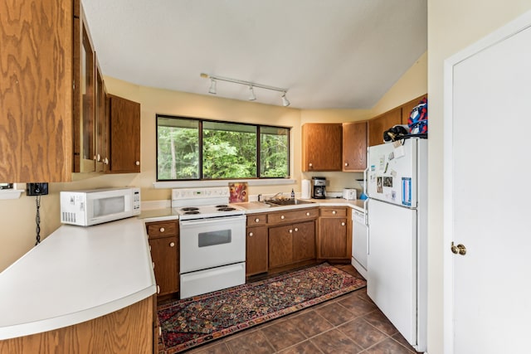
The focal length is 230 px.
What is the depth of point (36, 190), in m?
1.938
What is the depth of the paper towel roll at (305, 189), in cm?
378.5
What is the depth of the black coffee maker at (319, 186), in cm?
383.4
